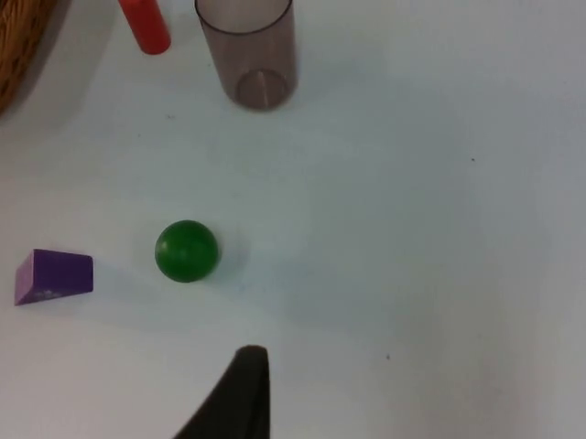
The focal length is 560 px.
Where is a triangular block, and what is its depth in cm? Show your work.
Position in the image: (54, 277)
Opposite edges: (54, 251), (54, 297)
Span in the image = 297 - 251 = 46 px
True span ≈ 3.3 cm
Depth = focal length · true span / span in the image = 560 · 3.3 / 46 = 40.2 cm
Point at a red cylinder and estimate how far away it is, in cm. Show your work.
Position in the image: (145, 26)
Opposite edges: (132, 30), (162, 17)
Span in the image = √((162 - 132)² + (30 - 17)²) = 33 px
True span ≈ 2.8 cm
Depth = focal length · true span / span in the image = 560 · 2.8 / 33 = 47.5 cm
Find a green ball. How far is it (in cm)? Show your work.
Position in the image: (188, 251)
Opposite edges: (156, 261), (216, 241)
Span in the image = √((216 - 156)² + (261 - 241)²) = 63 px
True span ≈ 4.4 cm
Depth = focal length · true span / span in the image = 560 · 4.4 / 63 = 39.1 cm
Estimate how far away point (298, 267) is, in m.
0.411
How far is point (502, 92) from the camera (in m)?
0.463
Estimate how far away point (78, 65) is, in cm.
50.7
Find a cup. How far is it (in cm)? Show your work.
Position in the image: (249, 50)
Opposite edges: (211, 55), (296, 55)
Span in the image = 296 - 211 = 85 px
True span ≈ 6.6 cm
Depth = focal length · true span / span in the image = 560 · 6.6 / 85 = 43.5 cm
